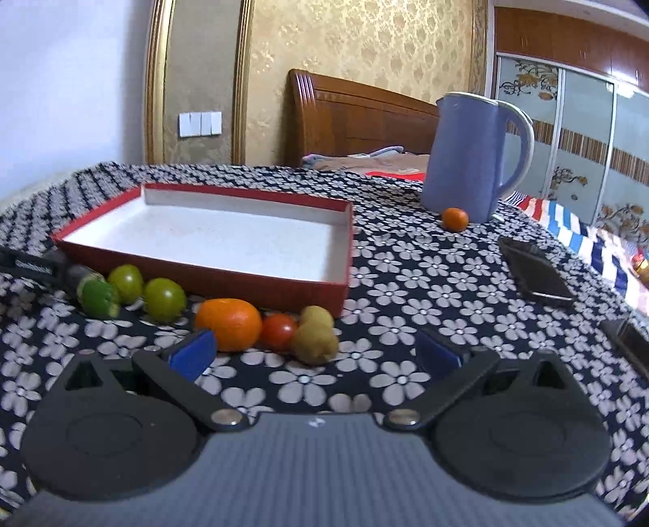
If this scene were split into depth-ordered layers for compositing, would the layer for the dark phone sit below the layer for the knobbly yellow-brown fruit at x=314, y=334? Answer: Yes.
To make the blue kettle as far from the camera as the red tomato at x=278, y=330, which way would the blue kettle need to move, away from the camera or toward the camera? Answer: Toward the camera.
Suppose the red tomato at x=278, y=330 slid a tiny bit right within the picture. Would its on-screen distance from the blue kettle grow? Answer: No.
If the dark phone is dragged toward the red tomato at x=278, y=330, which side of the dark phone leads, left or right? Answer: Left.
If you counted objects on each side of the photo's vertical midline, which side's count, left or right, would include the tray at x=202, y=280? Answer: Left.
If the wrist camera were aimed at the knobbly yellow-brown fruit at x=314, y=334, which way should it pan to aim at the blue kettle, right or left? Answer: Right.
